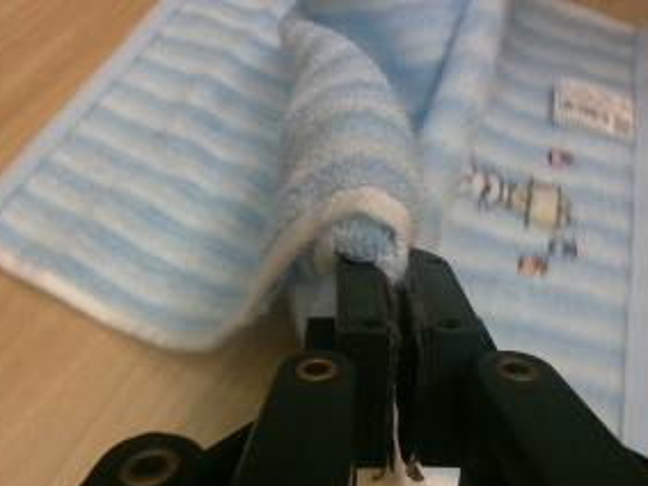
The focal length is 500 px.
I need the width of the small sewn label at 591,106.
roughly 4.1 cm
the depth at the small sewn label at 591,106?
roughly 25.0 cm
